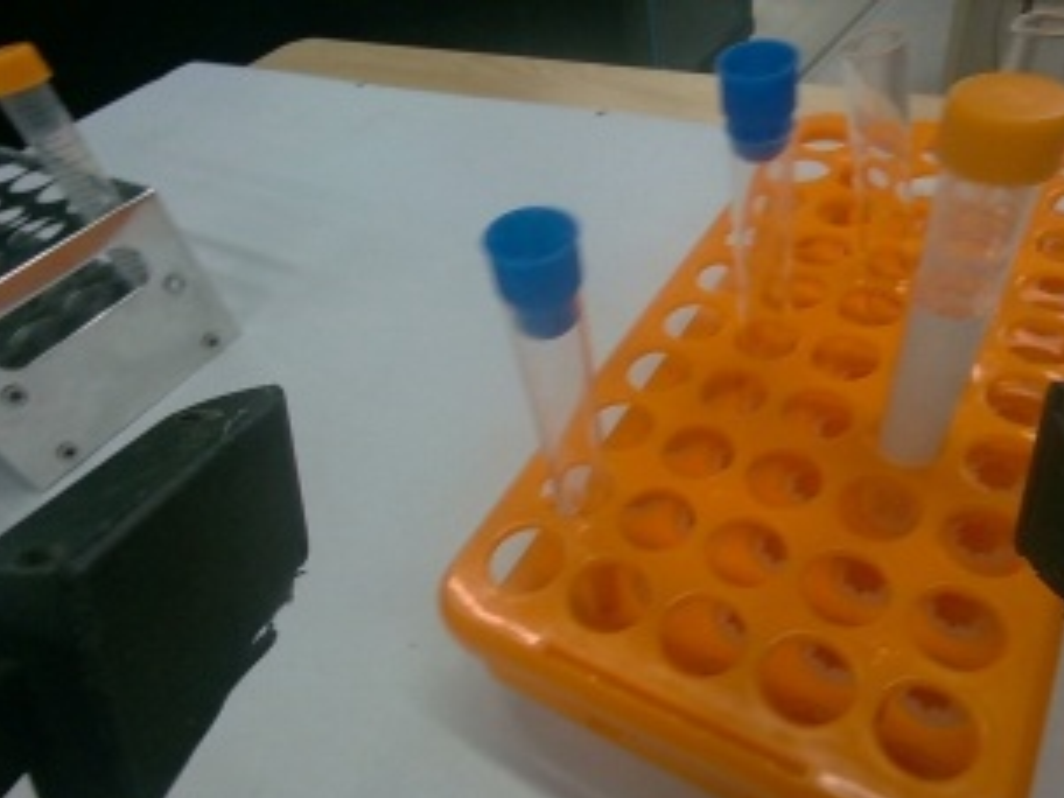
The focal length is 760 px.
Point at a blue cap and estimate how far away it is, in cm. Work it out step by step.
Pixel: (757, 61)
Opposite edges: (722, 99), (792, 99)
Apparent size = 792 − 722 = 70 px
Physical size ≈ 1.4 cm
Distance = focal length × physical size / apparent size = 760 × 1.4 / 70 = 15.2 cm
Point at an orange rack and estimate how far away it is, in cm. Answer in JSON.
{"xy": [782, 621], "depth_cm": 15.6}
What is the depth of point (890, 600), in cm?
15.6
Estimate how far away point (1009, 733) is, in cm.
13.5
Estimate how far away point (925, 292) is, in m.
0.148
